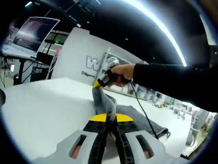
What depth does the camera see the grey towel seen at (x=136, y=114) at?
The grey towel seen at (x=136, y=114) sits about 0.36 metres away.
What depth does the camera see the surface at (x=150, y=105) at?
The surface at (x=150, y=105) sits about 0.93 metres away.
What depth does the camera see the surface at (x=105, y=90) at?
The surface at (x=105, y=90) sits about 1.10 metres away.
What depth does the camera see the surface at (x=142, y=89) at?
The surface at (x=142, y=89) sits about 3.68 metres away.
